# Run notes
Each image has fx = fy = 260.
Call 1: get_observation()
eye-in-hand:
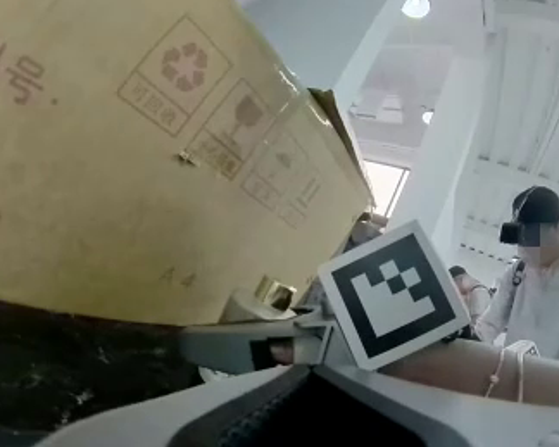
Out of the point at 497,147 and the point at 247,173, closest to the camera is the point at 247,173.
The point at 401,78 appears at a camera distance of 2.69 m.
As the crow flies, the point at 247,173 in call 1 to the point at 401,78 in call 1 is 3.32 m.
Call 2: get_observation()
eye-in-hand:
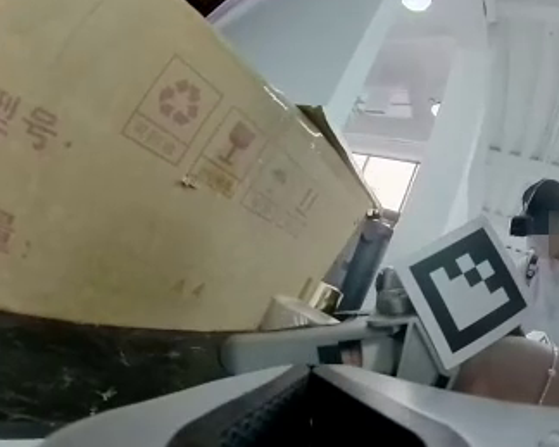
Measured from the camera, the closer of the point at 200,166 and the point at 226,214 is the point at 200,166.
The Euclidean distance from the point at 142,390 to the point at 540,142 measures 3.38 m.
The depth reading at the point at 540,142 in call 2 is 1.85 m.
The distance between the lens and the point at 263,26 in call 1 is 1.05 m.
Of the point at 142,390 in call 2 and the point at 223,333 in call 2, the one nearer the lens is the point at 142,390 in call 2.
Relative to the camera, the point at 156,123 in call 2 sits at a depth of 0.19 m.
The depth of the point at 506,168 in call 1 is 2.38 m.
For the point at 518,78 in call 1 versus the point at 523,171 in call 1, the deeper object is the point at 523,171 in call 1.
